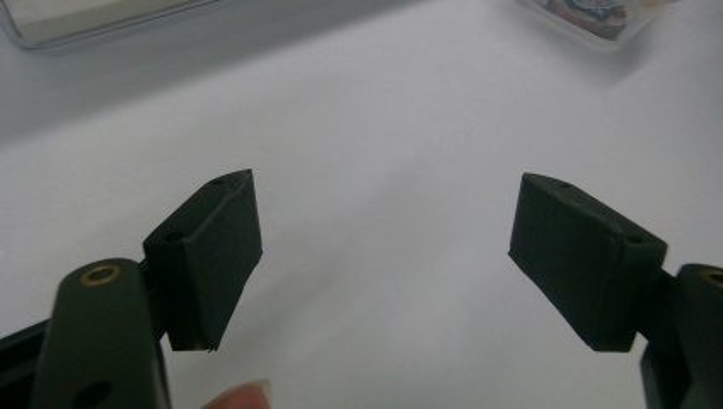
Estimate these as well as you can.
Q: When you look at this photo, can you tell me which of the two, point 674,96 or point 365,108, is positioned farther away from the camera that took it?
A: point 674,96
Q: Work out how far point 500,254 is from the camera's viewpoint. Answer in cm. Just the number.
A: 16.6
Q: Checking: how far is point 377,69 from my camera right now, in cm? Just the number.
A: 20.1
Q: I'm trying to tell which is farther from the camera, point 433,290 or point 653,299.
A: point 433,290
Q: how far away is point 241,230 from the camera in this shot
Answer in cm. Just the number.
A: 9.3
Q: distance from point 674,96 to point 365,108, in cm? Just the number.
A: 20.5
Q: Using depth, how far is point 653,299 from point 377,69, in cm? Just the number.
A: 16.5
